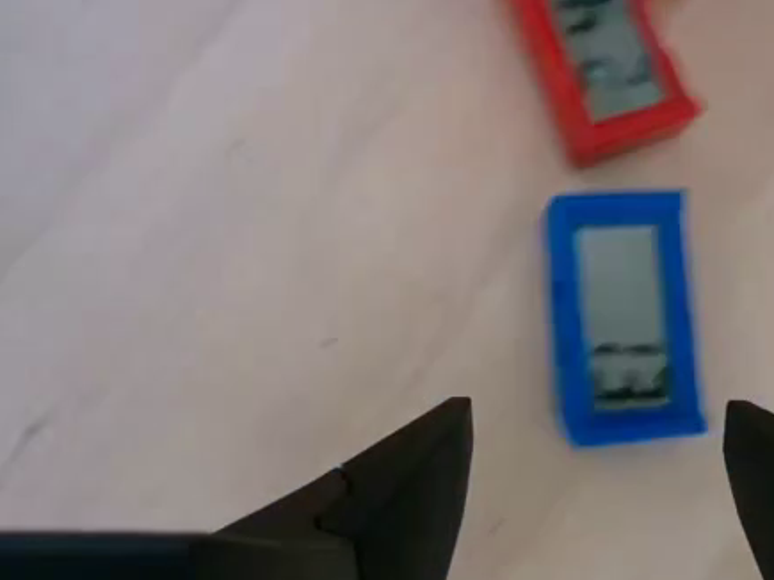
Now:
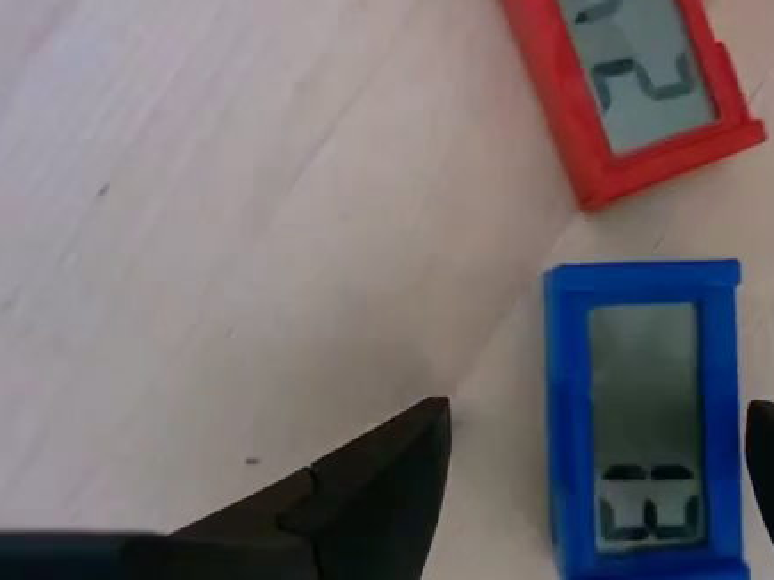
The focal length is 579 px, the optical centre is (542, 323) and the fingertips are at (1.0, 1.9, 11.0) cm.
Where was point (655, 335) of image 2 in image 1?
[628, 249]
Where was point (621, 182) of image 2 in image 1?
[600, 138]
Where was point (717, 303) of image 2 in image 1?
[673, 227]
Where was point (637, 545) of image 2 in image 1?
[619, 398]
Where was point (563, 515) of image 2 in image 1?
[564, 380]
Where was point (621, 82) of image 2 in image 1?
[599, 74]
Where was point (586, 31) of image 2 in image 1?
[574, 40]
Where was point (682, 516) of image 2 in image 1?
[653, 382]
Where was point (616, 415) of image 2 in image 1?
[601, 307]
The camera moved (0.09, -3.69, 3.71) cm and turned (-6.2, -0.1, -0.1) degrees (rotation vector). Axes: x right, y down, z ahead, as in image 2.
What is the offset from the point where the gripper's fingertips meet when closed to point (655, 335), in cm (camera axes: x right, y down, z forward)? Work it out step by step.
Same point in image 1: (628, 249)
Lens distortion: small
With the camera's turn undone = (628, 249) rotated by (6.2, 0.1, 0.1) degrees = (631, 184)
Shift in y = 184 - 335 = -151 px
Pixels from centre = 184 - 323 = -139 px
Depth = (focal length * move down - pixels from centre * move ahead) / shift = (579 * (-3.69) - (-139) * 3.71) / (-151) = (-2136.51 - (-515.69)) / (-151) = -1620.82 / (-151) = 10.7 cm
Right of the camera = (x - centre x) * depth / focal length = (655 - 542) * 10.7 / 579 = 2.1 cm
Down from the camera = (y - centre y) * depth / focal length = (335 - 323) * 10.7 / 579 = 0.2 cm
Offset = (right, down, depth) - fingertips = (2.1, 0.2, 10.7) - (1.0, 1.9, 11.0) = (1.1, -1.7, -0.3) cm
If I closed now, would that point be between the fingertips? maybe
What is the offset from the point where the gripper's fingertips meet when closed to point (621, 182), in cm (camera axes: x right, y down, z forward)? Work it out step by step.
Same point in image 1: (600, 138)
Lens distortion: small
With the camera's turn undone = (600, 138) rotated by (6.2, 0.1, 0.1) degrees = (604, 66)
Shift in y = 66 - 182 = -116 px
Pixels from centre = 66 - 323 = -257 px
Depth = (focal length * move down - pixels from centre * move ahead) / shift = (579 * (-3.69) - (-257) * 3.71) / (-116) = (-2136.51 - (-953.47)) / (-116) = -1183.04 / (-116) = 10.2 cm
Right of the camera = (x - centre x) * depth / focal length = (621 - 542) * 10.2 / 579 = 1.4 cm
Down from the camera = (y - centre y) * depth / focal length = (182 - 323) * 10.2 / 579 = -2.5 cm
Offset = (right, down, depth) - fingertips = (1.4, -2.5, 10.2) - (1.0, 1.9, 11.0) = (0.4, -4.4, -0.8) cm
If I closed now, would that point be between the fingertips? no
